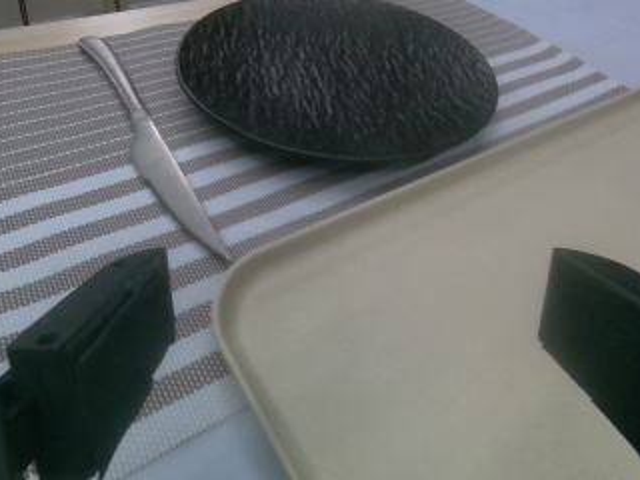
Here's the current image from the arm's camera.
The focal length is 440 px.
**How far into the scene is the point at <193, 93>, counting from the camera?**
Along the camera's viewing axis, the point at <193, 93> is 9.8 inches out.

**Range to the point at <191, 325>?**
The distance between the camera and the point at <191, 325> comes out to 7.1 inches.

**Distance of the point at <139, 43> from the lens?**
The depth of the point at <139, 43> is 12.6 inches.

